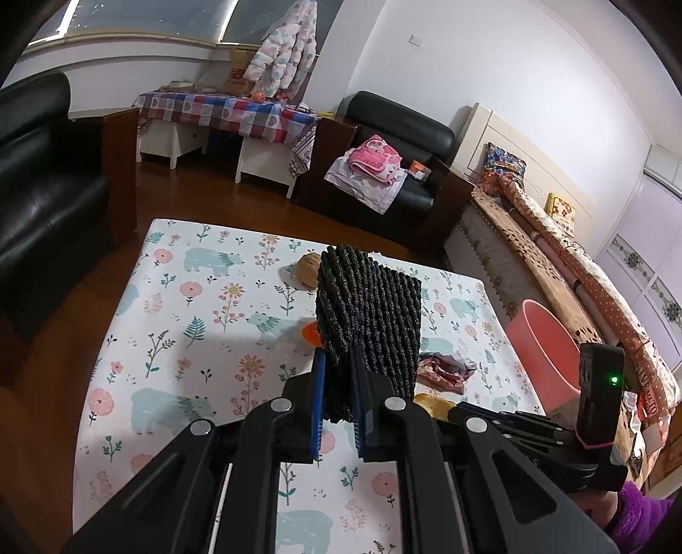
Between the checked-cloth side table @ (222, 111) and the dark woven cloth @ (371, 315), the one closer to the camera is the dark woven cloth.
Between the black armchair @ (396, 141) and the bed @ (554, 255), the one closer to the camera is the bed.
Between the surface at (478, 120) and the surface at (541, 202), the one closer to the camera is the surface at (478, 120).
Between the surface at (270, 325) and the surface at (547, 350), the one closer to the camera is the surface at (270, 325).
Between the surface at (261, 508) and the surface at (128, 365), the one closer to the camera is the surface at (261, 508).
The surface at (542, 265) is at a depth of 0.80 m.
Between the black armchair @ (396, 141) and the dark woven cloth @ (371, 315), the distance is 1.78 m.
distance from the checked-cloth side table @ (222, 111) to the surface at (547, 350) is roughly 1.75 m
